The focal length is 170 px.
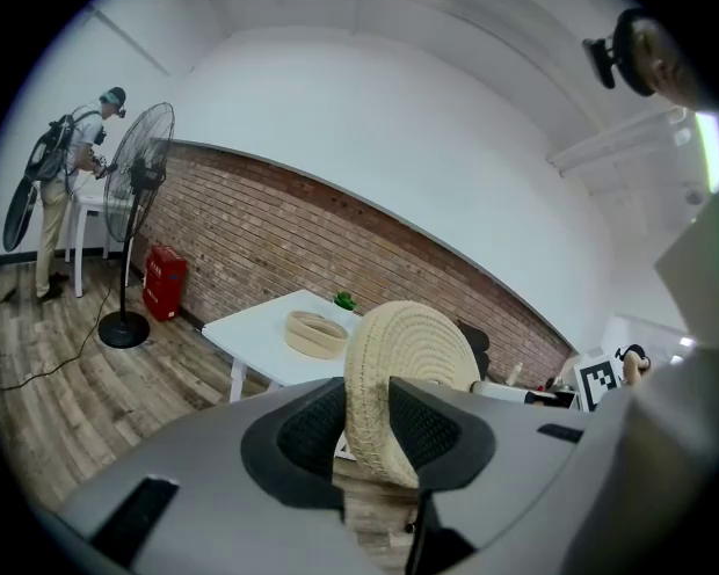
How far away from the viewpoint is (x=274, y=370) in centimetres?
38.3

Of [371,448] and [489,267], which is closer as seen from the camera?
[371,448]

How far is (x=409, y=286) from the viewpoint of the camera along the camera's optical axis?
1.166m

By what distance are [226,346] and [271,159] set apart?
114.2 cm

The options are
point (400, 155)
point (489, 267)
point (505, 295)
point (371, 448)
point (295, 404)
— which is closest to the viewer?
point (295, 404)

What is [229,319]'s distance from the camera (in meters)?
0.469

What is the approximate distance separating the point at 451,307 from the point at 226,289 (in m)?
1.695

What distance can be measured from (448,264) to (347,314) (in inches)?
31.76

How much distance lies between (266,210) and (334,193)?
492 mm

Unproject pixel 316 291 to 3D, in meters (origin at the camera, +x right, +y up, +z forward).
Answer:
(-0.294, -0.027, 1.166)

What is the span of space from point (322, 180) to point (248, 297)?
0.958 m

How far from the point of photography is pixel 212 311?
3.895 ft

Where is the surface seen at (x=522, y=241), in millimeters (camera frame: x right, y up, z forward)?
(1200, 345, 988)

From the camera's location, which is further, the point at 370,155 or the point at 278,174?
the point at 278,174

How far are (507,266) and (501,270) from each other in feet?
0.214

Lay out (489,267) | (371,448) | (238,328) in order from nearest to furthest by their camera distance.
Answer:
(371,448), (238,328), (489,267)

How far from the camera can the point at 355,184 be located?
0.954 metres

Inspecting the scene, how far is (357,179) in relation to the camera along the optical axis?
94.8 cm

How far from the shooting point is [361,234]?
3.670 ft

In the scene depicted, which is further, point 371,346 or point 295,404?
point 371,346

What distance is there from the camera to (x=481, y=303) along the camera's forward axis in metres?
1.183

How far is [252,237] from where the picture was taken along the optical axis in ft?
3.645

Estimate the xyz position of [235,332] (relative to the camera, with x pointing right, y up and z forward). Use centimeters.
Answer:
(-35.4, -12.7, 43.6)
